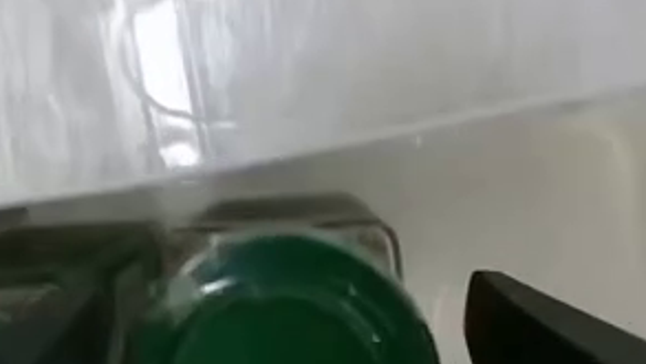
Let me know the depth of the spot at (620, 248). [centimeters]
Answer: 21.4
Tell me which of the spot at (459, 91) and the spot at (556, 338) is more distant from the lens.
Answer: spot at (459, 91)
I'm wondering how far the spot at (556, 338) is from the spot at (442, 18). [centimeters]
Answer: 13.4
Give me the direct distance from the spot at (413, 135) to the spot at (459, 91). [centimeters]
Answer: 1.8
